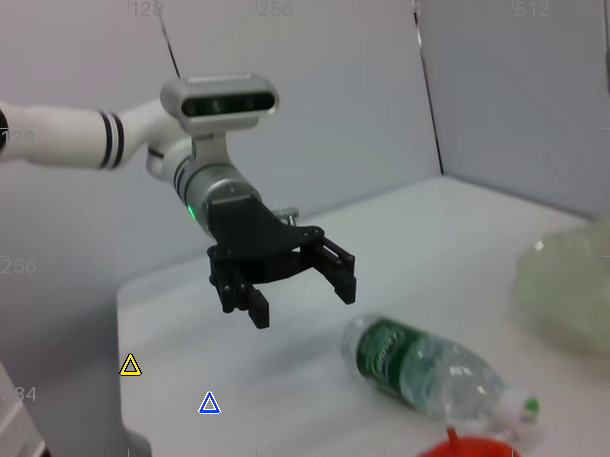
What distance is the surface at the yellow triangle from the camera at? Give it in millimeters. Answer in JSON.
{"answer_mm": 677}

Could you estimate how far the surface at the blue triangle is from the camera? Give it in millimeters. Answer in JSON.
{"answer_mm": 569}

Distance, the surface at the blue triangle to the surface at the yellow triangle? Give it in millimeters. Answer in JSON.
{"answer_mm": 154}

